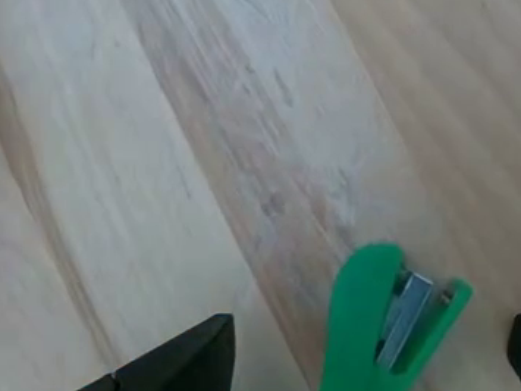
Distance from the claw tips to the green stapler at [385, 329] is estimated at 0.012 m.
